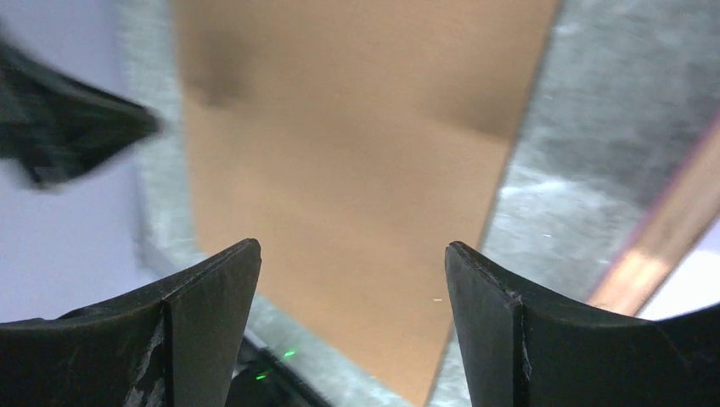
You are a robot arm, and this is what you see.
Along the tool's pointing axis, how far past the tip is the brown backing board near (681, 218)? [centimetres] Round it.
Around 1 centimetre forward.
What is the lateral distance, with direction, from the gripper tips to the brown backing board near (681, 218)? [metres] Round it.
0.14 metres right, roughly.
